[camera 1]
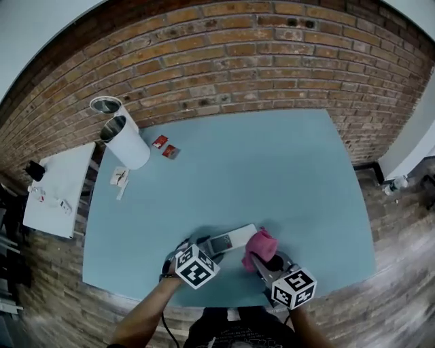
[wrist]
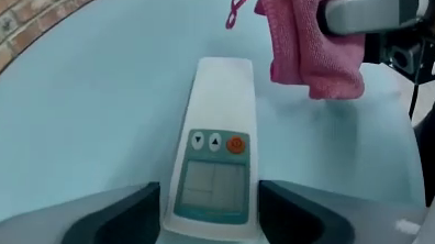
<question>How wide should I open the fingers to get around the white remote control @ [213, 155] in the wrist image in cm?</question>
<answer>5.6 centimeters</answer>
